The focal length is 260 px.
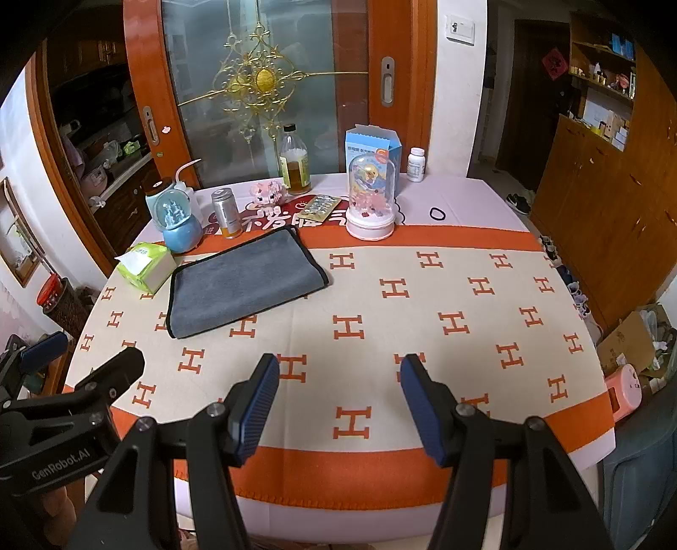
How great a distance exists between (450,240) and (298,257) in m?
0.329

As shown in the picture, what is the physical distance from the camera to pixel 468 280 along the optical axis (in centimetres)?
45.1

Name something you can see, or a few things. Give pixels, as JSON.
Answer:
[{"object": "black hair tie", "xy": [438, 213]}]

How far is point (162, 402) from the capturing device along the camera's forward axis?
0.313 m

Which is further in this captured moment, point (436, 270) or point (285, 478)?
point (436, 270)

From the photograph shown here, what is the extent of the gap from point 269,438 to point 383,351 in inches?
8.00

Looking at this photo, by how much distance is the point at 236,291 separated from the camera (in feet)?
1.439

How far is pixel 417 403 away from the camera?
0.323 ft

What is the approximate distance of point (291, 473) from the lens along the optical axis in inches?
10.26

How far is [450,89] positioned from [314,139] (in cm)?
46.1

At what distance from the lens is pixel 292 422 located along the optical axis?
1.005 feet

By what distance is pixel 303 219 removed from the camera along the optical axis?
593mm

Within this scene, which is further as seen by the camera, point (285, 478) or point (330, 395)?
point (330, 395)

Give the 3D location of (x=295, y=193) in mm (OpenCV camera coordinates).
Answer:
(-119, -265, 666)

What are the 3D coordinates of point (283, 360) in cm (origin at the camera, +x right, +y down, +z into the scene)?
(-8.2, 10.3, 36.6)

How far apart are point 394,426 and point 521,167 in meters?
3.226

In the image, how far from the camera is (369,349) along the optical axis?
1.227ft

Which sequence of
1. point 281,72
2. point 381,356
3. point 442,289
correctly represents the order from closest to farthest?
point 381,356
point 442,289
point 281,72
